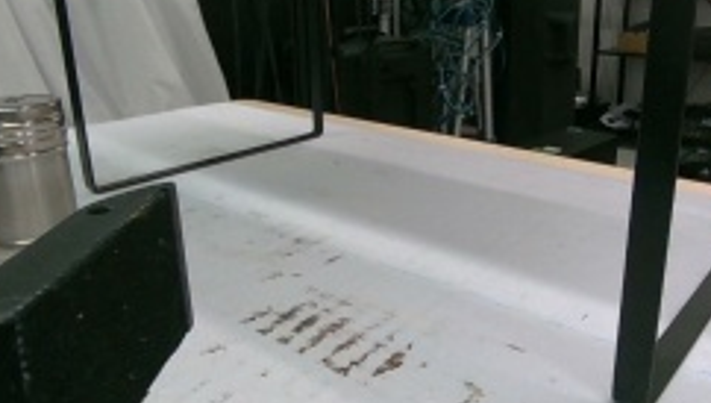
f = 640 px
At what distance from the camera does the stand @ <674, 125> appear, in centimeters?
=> 16.4
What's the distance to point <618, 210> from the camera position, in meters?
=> 0.368
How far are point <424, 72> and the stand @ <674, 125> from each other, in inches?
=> 73.1
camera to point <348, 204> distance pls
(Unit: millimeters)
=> 400
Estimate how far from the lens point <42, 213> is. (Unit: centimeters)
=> 33.1
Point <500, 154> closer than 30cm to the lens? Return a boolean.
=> false
